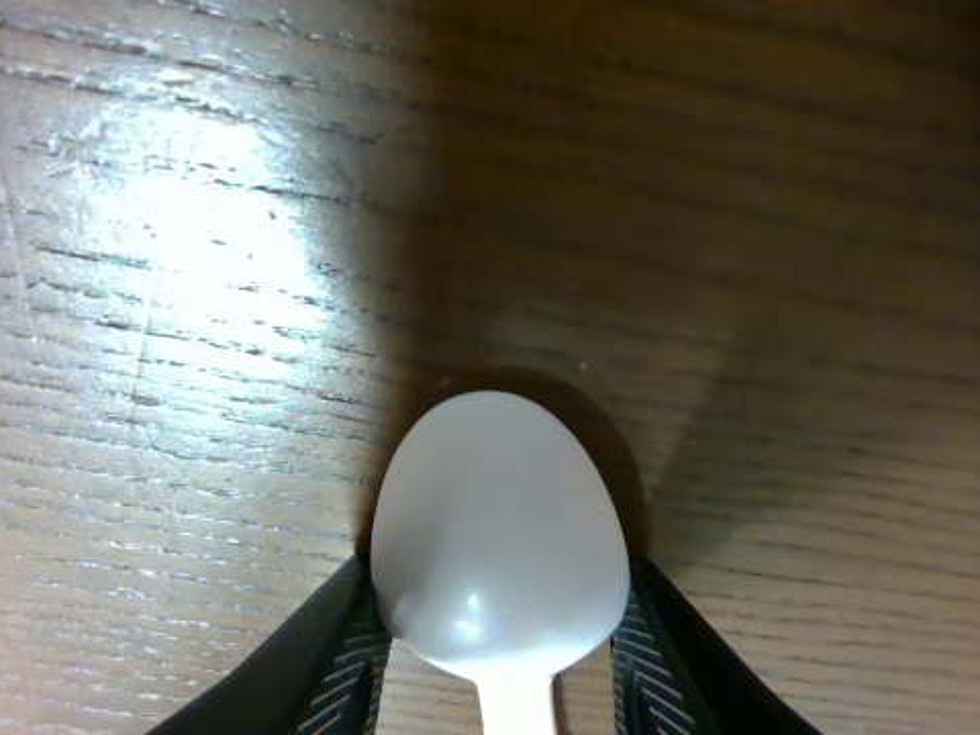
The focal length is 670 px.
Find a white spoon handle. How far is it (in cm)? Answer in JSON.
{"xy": [515, 701], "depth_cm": 11.5}
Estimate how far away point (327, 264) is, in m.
0.068
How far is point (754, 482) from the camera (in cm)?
8.6
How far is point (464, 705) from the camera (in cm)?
11.9
